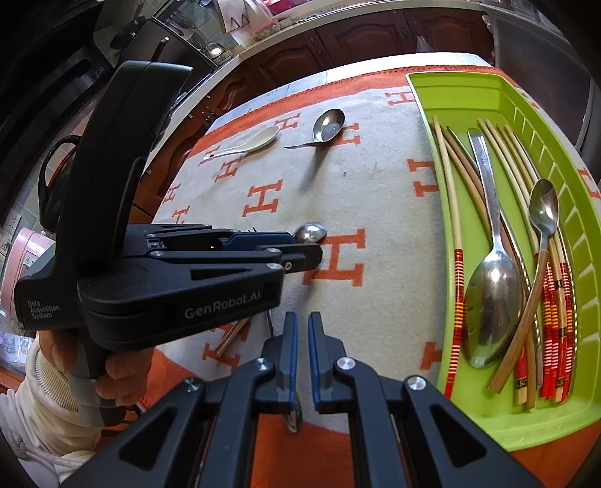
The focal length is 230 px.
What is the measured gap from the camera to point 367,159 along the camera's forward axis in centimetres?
19.5

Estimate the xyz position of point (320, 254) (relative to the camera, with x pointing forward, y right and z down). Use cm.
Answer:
(16.4, 1.3, -0.3)

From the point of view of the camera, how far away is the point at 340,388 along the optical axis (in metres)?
0.071

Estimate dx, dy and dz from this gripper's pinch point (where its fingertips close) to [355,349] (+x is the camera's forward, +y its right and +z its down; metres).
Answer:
(0.003, 0.032, 0.020)

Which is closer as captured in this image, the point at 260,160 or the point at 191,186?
the point at 260,160

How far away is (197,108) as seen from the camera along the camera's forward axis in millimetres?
552

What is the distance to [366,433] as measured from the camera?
0.154 ft

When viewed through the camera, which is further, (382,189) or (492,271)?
(382,189)

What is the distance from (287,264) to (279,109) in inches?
13.21

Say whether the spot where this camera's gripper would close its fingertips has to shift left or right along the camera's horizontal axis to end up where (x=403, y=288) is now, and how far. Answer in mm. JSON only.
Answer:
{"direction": "right", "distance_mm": 64}

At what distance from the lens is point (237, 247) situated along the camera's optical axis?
0.153 meters

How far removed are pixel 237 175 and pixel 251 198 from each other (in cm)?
6.9

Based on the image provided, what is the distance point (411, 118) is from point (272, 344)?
251 mm

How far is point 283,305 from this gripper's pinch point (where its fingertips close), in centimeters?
4.4

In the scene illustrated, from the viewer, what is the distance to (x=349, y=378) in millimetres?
73

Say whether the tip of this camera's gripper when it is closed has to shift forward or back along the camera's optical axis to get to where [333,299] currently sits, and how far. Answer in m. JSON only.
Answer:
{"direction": "forward", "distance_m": 0.025}

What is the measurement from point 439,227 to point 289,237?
111 mm

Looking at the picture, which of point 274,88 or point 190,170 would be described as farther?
point 274,88

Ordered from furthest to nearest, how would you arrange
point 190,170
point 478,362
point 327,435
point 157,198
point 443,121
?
1. point 157,198
2. point 190,170
3. point 443,121
4. point 327,435
5. point 478,362

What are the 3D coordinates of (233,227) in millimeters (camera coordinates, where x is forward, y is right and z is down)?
(239, -73, -34)

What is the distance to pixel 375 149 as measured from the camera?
19.5cm

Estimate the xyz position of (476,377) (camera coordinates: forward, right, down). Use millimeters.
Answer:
(88, 99, 67)

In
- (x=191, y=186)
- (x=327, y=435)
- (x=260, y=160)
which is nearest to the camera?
(x=327, y=435)

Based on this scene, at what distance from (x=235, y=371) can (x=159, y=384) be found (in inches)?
8.25

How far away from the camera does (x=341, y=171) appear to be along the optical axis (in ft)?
0.665

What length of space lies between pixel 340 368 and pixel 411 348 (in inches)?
2.58

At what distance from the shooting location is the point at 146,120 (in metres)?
0.053
